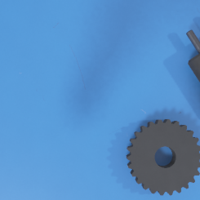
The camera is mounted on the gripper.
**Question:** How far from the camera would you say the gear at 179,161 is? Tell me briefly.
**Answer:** The depth is 187 millimeters.

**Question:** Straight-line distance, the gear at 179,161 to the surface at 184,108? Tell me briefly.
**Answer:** It's about 35 millimeters.

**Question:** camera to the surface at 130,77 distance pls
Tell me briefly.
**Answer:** I'd estimate 201 millimeters.

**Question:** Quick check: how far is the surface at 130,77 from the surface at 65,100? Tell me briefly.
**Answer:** Just about 44 millimeters.

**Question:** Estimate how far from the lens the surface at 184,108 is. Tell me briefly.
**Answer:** Somewhere near 199 millimeters.

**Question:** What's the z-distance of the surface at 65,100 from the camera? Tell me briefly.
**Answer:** 201 millimeters, roughly.

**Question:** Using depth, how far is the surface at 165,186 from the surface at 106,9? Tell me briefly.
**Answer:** Around 117 millimeters, point to point.

